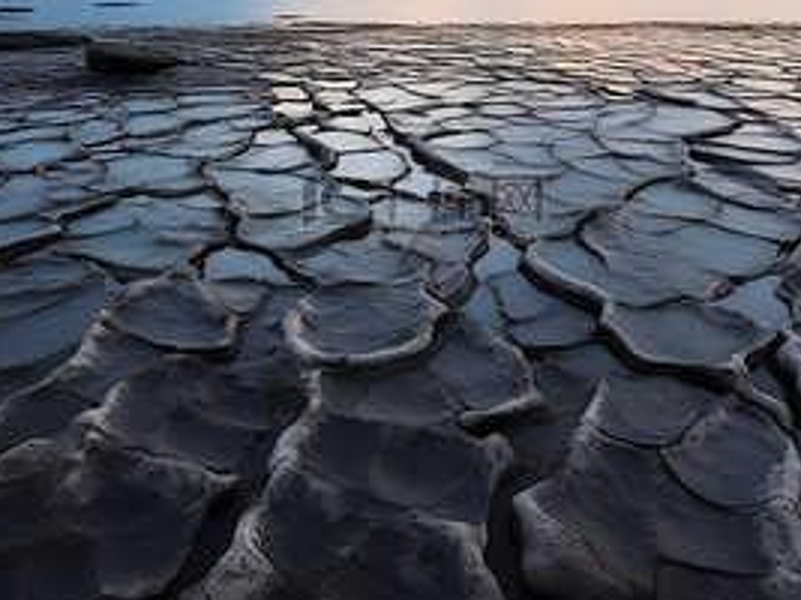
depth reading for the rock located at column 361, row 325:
2.37 m
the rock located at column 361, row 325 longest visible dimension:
0.47 m
